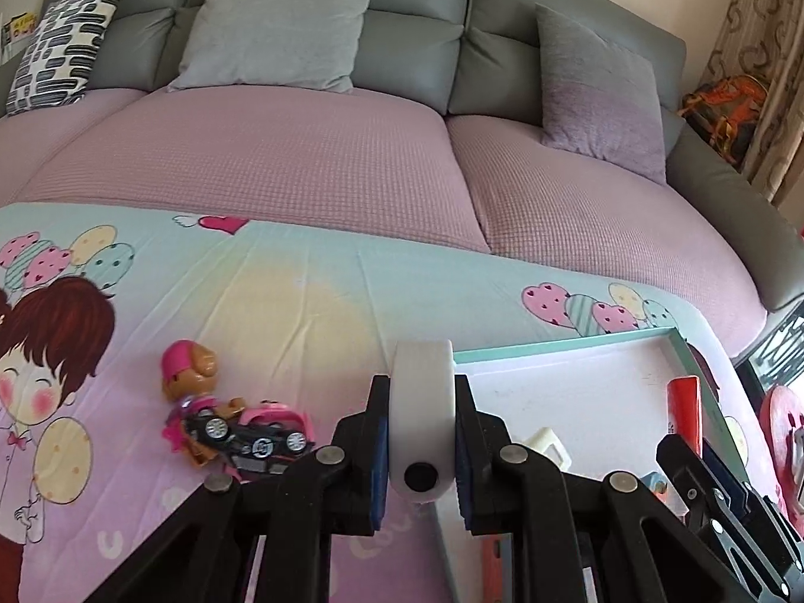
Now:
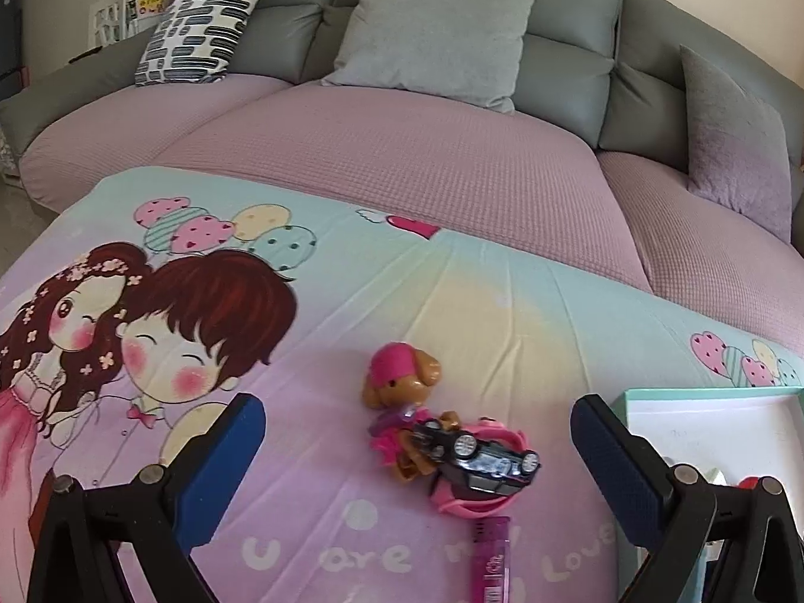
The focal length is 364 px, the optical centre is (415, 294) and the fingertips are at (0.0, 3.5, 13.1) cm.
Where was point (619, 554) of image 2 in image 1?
[435, 527]
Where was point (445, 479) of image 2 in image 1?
[226, 462]
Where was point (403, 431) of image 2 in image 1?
[181, 420]
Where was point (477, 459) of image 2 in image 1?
[232, 441]
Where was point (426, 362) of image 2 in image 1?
[201, 354]
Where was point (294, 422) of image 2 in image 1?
[118, 425]
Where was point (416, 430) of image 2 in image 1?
[184, 418]
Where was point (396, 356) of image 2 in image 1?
[177, 353]
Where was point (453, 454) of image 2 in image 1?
[208, 437]
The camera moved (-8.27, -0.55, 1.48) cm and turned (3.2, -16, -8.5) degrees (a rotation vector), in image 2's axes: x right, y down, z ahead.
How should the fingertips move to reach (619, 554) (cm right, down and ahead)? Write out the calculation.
Match in image 1: (435, 527)
Lens distortion: too large to triangulate
Estimated depth ≈ 15.0 cm
Right of the camera ≈ 12.2 cm
Down from the camera ≈ 15.6 cm
Offset = (right, down, depth) − fingertips = (12.2, 15.6, 15.0) − (0.0, 3.5, 13.1) = (12.2, 12.1, 1.9) cm
Between the fingers? no
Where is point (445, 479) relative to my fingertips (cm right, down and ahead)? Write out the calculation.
Match in image 1: (226, 462)
Lens distortion: too large to triangulate
Estimated depth ≈ 16.7 cm
Right of the camera ≈ 1.5 cm
Down from the camera ≈ 9.4 cm
Offset = (right, down, depth) − fingertips = (1.5, 9.4, 16.7) − (0.0, 3.5, 13.1) = (1.5, 5.9, 3.6) cm
Between the fingers? no
